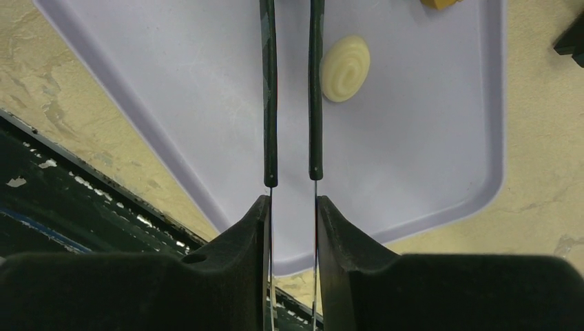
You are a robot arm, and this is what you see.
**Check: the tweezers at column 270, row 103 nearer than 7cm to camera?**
No

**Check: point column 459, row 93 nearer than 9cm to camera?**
No

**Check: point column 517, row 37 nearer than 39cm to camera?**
Yes

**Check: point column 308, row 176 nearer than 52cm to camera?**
Yes

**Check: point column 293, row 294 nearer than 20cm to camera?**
No

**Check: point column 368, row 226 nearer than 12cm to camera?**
No

